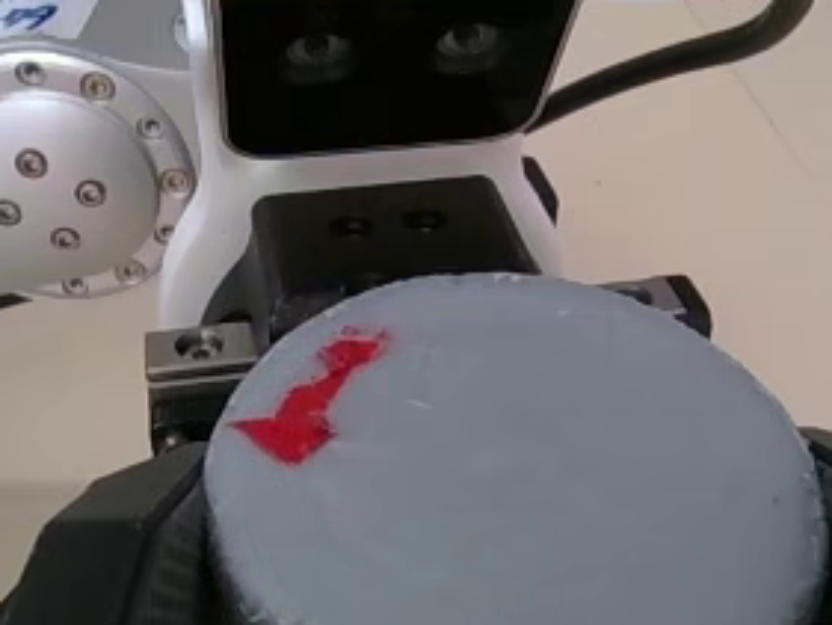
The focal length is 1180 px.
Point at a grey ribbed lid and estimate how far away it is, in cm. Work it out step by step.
Location: (516, 519)
Edges: (214, 540), (824, 540)
Span in pixels = 824 - 214 = 610 px
Actual span ≈ 4.4 cm
Depth = focal length * actual span / span in pixels = 1180 * 4.4 / 610 = 8.5 cm
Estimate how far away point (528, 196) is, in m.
0.186
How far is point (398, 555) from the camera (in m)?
0.084
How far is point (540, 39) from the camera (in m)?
0.147
